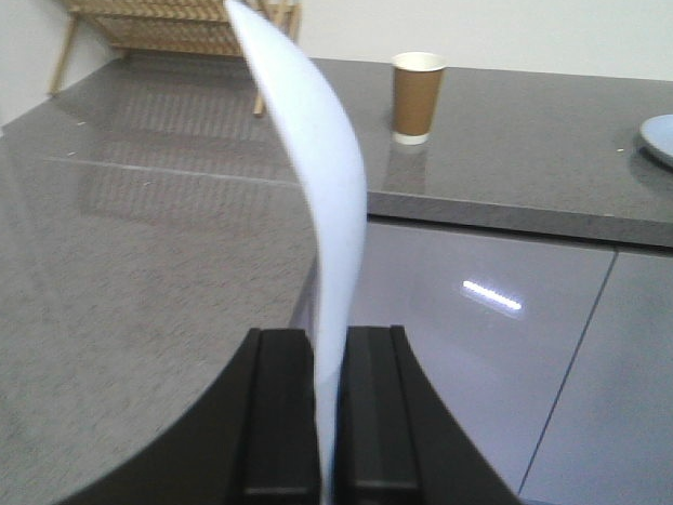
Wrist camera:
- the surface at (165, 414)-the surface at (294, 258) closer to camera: surface at (165, 414)
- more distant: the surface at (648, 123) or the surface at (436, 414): surface at (648, 123)
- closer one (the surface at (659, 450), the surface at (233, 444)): surface at (233, 444)
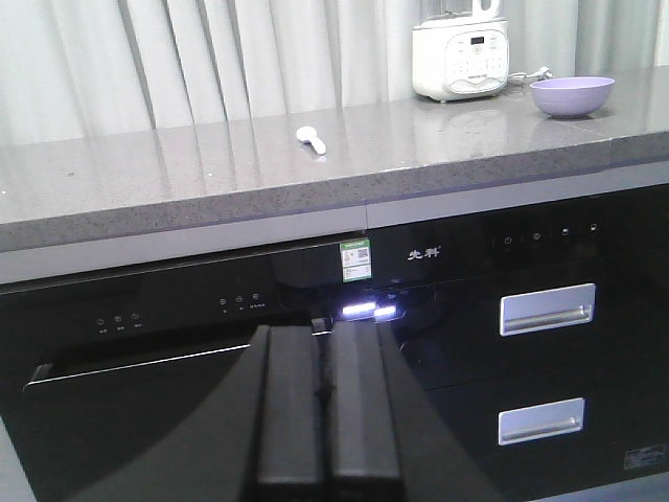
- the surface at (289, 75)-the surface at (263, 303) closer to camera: surface at (263, 303)
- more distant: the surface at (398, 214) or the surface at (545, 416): surface at (545, 416)
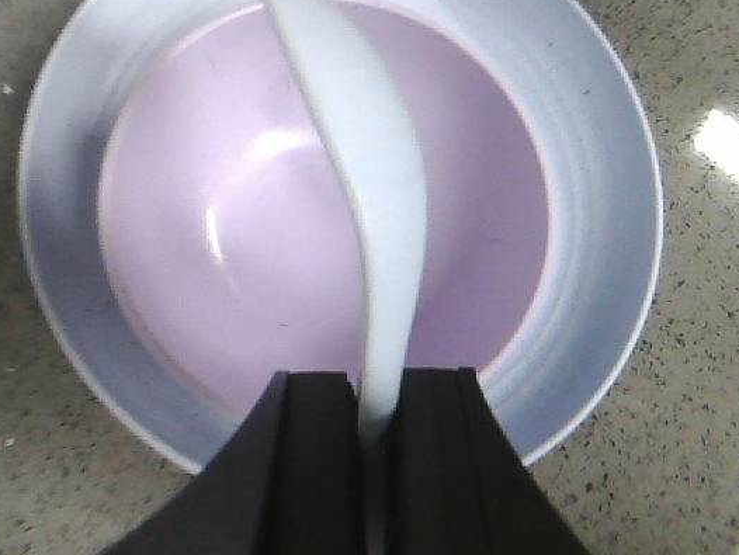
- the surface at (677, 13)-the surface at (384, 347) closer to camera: surface at (384, 347)
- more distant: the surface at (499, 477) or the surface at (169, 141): surface at (169, 141)
